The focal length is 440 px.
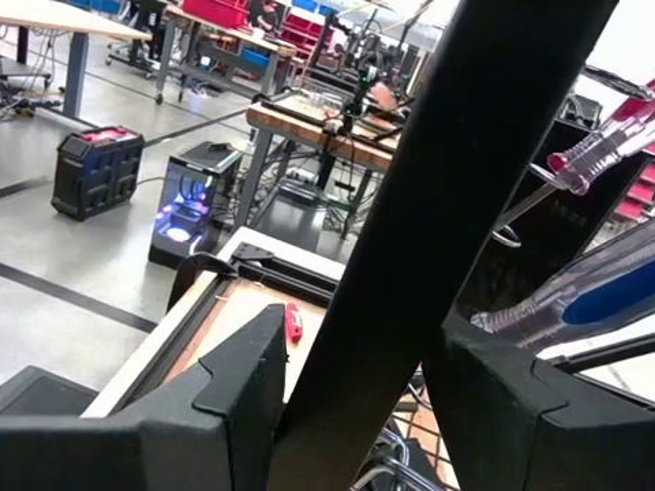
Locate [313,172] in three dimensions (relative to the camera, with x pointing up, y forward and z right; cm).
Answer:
(54.9, 333.8, -11.0)

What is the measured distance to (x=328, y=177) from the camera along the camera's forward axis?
126.39 inches

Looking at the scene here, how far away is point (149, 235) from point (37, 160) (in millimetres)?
904

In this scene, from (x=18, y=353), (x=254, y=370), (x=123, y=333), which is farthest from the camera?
(x=123, y=333)

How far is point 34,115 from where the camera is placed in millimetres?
2973

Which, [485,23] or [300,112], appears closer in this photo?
[485,23]

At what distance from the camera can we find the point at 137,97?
3995 mm

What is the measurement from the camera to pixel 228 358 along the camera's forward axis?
2.94 inches

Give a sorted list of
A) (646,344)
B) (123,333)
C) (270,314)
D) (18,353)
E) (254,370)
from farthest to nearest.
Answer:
(123,333), (18,353), (646,344), (270,314), (254,370)

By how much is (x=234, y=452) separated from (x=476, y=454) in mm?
43

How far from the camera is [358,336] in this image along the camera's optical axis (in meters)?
0.092

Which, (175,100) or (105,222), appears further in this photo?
(175,100)

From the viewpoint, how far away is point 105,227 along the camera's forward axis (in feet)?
6.829

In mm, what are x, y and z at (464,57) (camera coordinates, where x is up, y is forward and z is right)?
(31, 75, 23)

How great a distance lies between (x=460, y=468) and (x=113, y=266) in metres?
1.995

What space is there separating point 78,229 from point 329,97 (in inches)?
52.20

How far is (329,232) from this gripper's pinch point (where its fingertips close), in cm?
258.6

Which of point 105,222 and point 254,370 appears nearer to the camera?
point 254,370

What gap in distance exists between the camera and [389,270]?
0.286 ft

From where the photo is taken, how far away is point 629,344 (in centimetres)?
63.4

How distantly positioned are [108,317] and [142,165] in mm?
1488

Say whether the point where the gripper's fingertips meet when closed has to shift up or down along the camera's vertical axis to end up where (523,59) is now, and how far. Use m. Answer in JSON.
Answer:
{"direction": "up", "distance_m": 0.051}

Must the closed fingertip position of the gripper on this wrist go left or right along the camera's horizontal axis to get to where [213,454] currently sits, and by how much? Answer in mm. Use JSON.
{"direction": "left", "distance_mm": 21}

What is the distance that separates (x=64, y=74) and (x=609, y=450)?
14.221ft

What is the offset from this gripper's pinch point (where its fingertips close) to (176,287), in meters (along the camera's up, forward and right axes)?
(-0.039, 0.513, -0.222)

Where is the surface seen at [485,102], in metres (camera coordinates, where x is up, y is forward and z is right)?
(0.024, 0.076, 0.027)

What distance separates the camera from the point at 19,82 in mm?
3136
